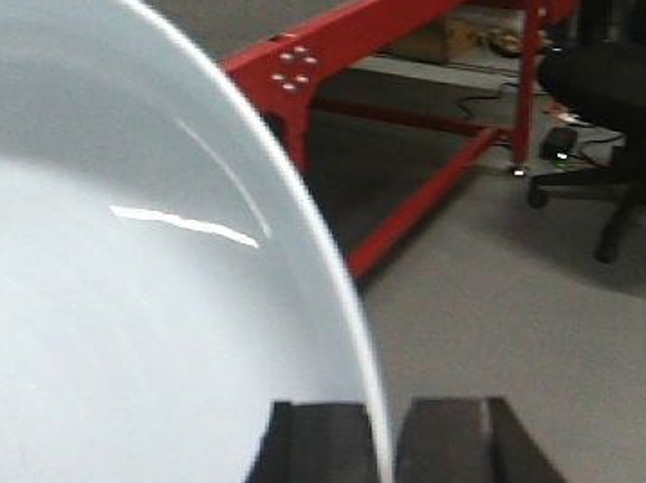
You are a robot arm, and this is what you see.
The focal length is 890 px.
Operator: Estimate, in the real 3D scene, the distance from the plate seen at (40, 355) to the surface at (544, 173).
Robot: 245.4 cm
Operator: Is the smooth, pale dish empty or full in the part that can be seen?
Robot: The visible part of the dish is empty.
Operator: For this image, determine the depth of the plate seen at (40, 355).
Robot: 17.3 cm
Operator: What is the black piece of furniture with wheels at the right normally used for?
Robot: It is a chair, used for sitting on.
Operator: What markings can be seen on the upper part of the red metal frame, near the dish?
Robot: A cluster of small, shiny round dots that look like bolts
